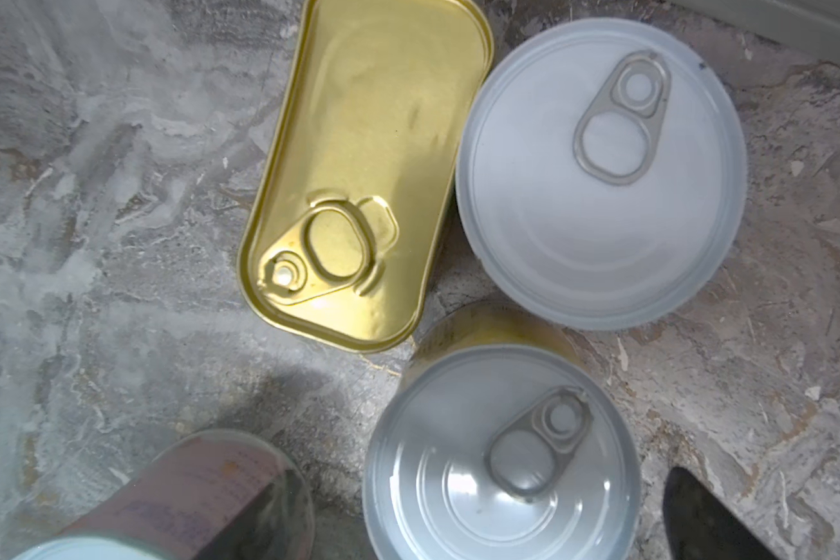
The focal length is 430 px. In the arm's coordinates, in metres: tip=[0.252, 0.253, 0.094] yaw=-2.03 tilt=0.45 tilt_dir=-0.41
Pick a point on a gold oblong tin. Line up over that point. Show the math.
Gold oblong tin: pixel (393, 46)
Going straight down, the gripper lands at: (479, 441)
Offset right in the image ≈ -0.025 m
Offset up in the image ≈ 0.104 m
Image right, in the arm's axes = (cos(yaw), sin(yaw)) = (cos(-2.03), sin(-2.03)) = (-0.443, -0.896)
Image up, in the arm's axes = (-sin(yaw), cos(yaw)) = (0.896, -0.443)
Move = offset right × image right + offset up × image up = -0.025 × (-0.443, -0.896) + 0.104 × (0.896, -0.443) = (0.104, -0.024) m
Goal = tip + move = (0.252, 0.253) + (0.104, -0.024) = (0.356, 0.229) m
Length of the move = √(0.104² + (-0.024)²) = 0.107 m
Lined up already (within 0.02 m)? 0.107 ≥ 0.02, so no
